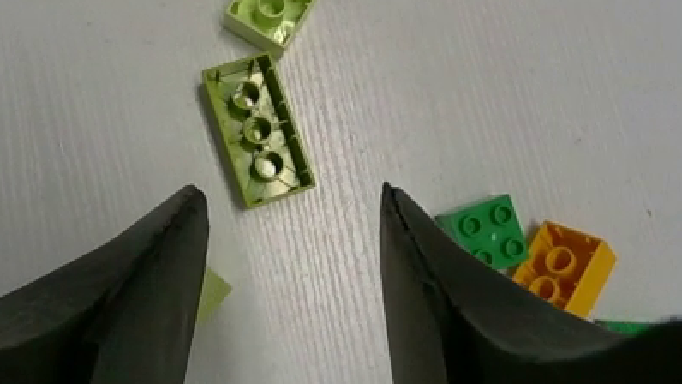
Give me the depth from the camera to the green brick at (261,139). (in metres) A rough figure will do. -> Approx. 0.30 metres
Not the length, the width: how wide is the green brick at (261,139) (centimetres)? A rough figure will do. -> Approx. 3 centimetres
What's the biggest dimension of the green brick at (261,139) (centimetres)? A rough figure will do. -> Approx. 6 centimetres
